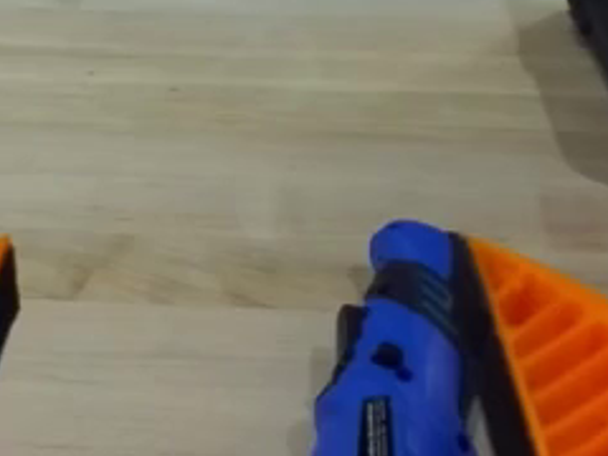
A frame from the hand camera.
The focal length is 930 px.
1. Tell me: point column 26, row 287 or point column 277, row 82, which is nearer the camera? Answer in a sentence.
Comparing point column 26, row 287 with point column 277, row 82, the nearer to the camera is point column 26, row 287.
2. need distance point column 333, row 348 to point column 26, row 287
Measure in centimeters. Roughly is fine. Answer in a sentence.
As the crow flies, point column 333, row 348 to point column 26, row 287 is 14 centimeters.
3. Which of the two, point column 120, row 274 or point column 107, row 437, is further from the camera? Answer in a sentence.
Looking at point column 120, row 274 and point column 107, row 437, the one further back is point column 120, row 274.
4. Estimate the distance from the camera to point column 252, row 95. Measure in centimeters. Roughly is fine. Answer in a sentence.
The distance between the camera and point column 252, row 95 comes out to 54 centimeters.
5. Please report the distance between the lens and point column 368, row 323. Measure in centimeters. Roughly is fine. Answer in a sentence.
The estimated depth of point column 368, row 323 from the camera is 36 centimeters.
6. the depth at point column 333, row 348 in centimeters? Roughly is fine. Answer in a sentence.
Measured from the camera, point column 333, row 348 is 39 centimeters away.
